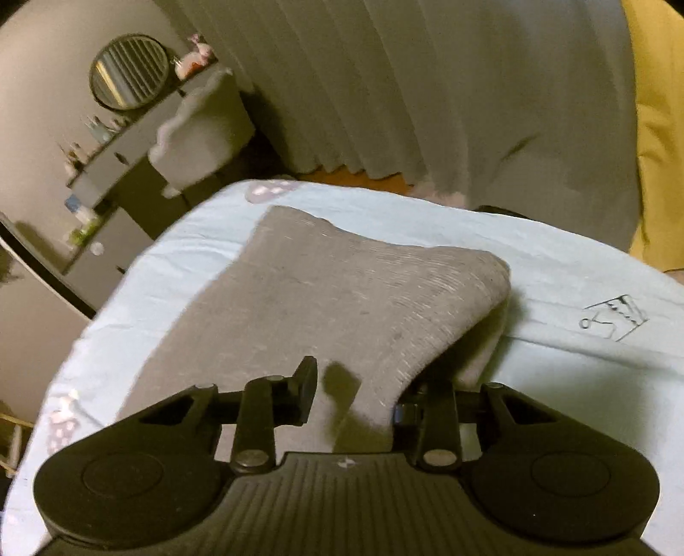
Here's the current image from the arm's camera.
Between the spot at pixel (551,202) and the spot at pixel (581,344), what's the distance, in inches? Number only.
25.2

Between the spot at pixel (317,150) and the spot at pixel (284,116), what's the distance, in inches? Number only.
8.6

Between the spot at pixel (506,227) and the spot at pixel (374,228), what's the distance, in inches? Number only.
4.3

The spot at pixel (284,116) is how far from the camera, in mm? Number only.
1220

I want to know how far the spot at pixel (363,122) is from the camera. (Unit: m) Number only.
0.955

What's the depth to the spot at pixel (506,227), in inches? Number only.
8.8

